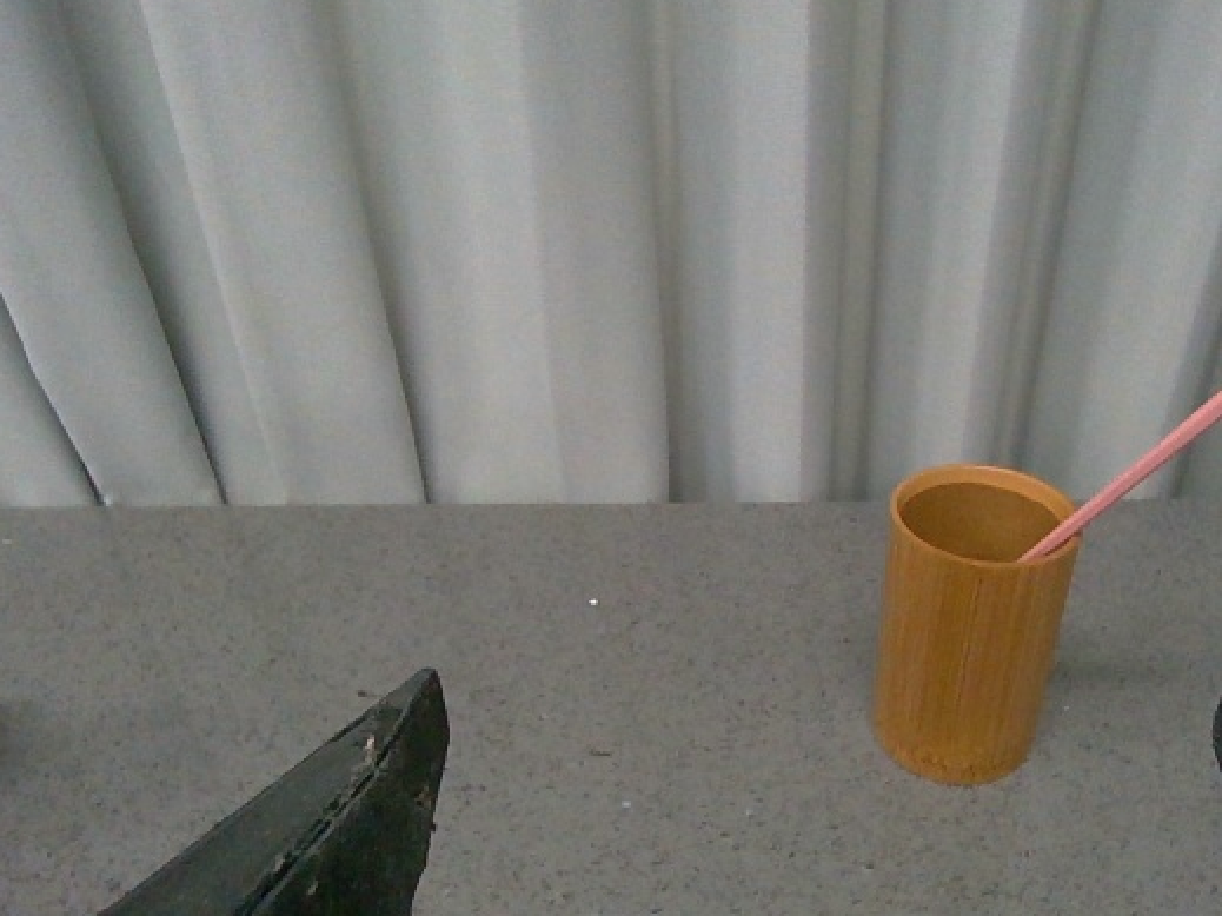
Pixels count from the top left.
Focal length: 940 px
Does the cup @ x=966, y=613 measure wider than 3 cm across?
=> yep
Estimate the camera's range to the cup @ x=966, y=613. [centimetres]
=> 38.5 cm
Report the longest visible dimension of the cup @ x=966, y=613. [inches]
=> 5.8 in
